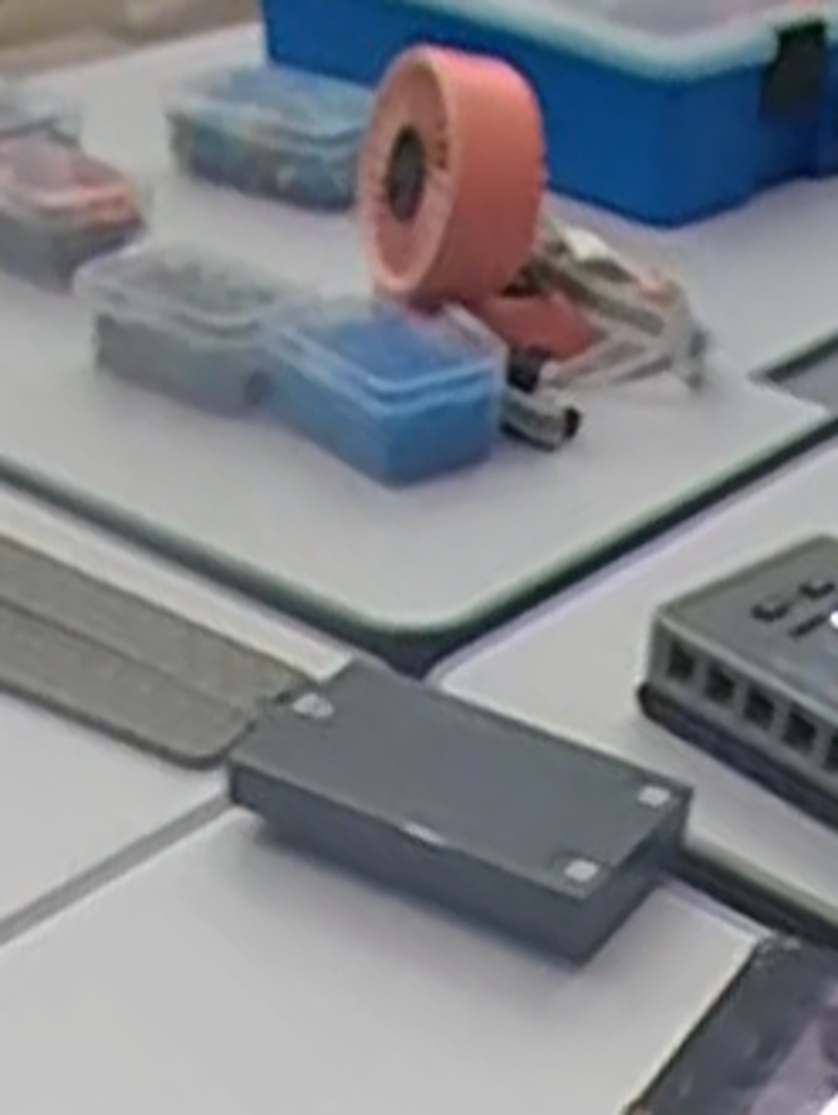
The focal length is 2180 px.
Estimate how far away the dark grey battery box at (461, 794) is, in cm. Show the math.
Endpoints: (258, 716), (657, 885)
True size ≈ 10.6 cm
Size in the image = sqrt((657 - 258)^2 + (885 - 716)^2) = 433 px
Distance from the camera = focal length * true size / size in the image = 2180 * 10.6 / 433 = 53.4 cm
